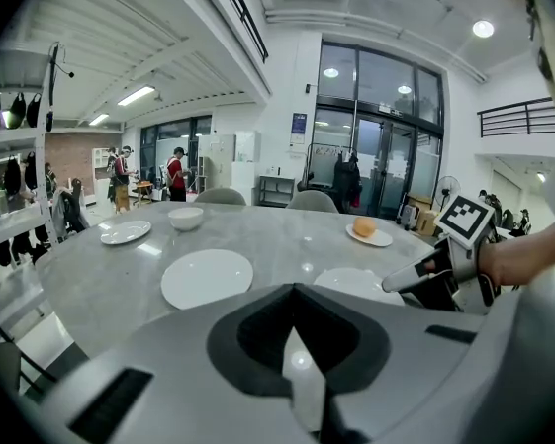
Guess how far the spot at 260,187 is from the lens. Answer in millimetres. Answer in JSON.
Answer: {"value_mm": 3281}
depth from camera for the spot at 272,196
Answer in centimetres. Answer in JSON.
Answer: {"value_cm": 331.2}
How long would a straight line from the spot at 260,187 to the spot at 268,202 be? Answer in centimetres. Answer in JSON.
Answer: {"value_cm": 37.8}
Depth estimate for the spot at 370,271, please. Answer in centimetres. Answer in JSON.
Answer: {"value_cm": 27.9}
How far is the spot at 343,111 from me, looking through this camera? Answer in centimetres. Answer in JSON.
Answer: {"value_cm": 270.4}
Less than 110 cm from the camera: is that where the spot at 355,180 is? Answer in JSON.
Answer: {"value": false}
